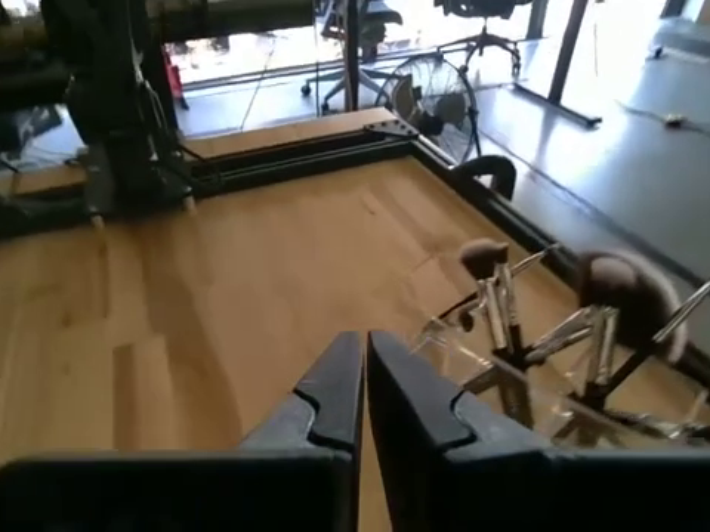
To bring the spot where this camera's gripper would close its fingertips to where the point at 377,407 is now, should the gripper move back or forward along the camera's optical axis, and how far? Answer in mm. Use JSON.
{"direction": "back", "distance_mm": 20}

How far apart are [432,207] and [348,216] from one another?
0.10 metres

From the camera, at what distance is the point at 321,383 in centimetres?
7.7

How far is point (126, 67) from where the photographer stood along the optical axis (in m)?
0.46

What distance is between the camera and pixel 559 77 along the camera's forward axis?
9.772 feet

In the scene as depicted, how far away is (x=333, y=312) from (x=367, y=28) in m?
2.67

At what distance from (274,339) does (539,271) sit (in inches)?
10.23

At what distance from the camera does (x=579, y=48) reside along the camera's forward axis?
11.315 ft

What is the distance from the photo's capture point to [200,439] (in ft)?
1.07

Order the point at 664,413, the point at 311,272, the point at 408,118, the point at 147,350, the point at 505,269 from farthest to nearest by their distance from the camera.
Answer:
the point at 408,118, the point at 311,272, the point at 147,350, the point at 664,413, the point at 505,269

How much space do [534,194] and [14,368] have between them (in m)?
2.18

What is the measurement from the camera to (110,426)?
0.33m

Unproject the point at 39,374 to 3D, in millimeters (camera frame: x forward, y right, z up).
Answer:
(366, -253, -87)

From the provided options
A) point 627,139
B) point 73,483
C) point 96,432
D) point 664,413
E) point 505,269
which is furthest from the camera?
point 627,139

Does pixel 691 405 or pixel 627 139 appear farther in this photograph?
pixel 627 139

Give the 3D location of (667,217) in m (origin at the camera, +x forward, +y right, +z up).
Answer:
(2.060, 1.286, 0.198)

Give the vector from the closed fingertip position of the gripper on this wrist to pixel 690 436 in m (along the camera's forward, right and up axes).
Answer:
(0.136, 0.161, -0.065)

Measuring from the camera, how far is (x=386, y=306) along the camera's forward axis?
0.43m

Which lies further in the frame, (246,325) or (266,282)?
(266,282)

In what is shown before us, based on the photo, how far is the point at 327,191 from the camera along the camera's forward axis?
1.942ft

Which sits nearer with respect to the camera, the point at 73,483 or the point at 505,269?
the point at 73,483

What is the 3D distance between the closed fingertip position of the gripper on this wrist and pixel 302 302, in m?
0.33

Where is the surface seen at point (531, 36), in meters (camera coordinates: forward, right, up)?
(3.554, 1.273, 1.666)

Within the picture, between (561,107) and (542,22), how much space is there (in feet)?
3.19

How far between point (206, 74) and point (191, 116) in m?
0.51

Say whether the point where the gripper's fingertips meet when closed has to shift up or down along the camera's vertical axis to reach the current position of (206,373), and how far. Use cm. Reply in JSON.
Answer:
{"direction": "down", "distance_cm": 6.6}

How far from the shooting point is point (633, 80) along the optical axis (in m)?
3.33
